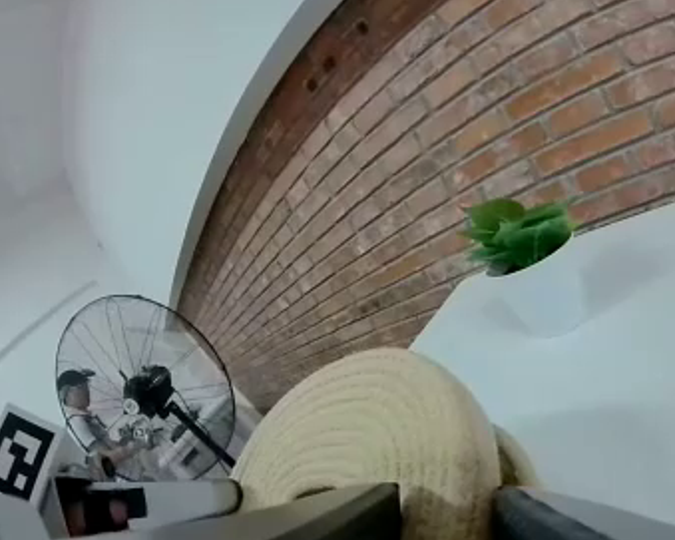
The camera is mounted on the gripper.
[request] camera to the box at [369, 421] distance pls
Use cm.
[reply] About 12.3 centimeters
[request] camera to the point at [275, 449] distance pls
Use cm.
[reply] About 16.9 centimeters
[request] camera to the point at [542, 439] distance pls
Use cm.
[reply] About 17.2 centimeters
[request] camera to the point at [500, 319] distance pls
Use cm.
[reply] About 39.9 centimeters
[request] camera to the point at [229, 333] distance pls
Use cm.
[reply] About 192.2 centimeters
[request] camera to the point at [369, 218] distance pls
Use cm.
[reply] About 83.5 centimeters
